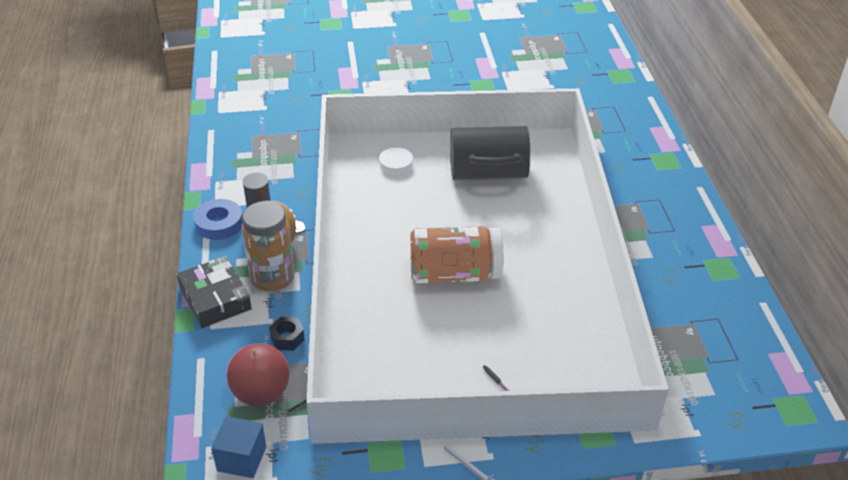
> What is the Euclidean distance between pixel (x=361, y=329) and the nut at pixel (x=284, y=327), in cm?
about 10 cm
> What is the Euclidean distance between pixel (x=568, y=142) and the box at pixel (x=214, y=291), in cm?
about 61 cm
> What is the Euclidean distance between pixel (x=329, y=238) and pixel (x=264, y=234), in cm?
about 16 cm
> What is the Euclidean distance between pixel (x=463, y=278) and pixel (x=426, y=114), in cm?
about 36 cm
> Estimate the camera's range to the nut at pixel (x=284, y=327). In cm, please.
about 124 cm
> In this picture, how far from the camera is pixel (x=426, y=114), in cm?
about 154 cm
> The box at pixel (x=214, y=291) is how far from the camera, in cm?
about 126 cm
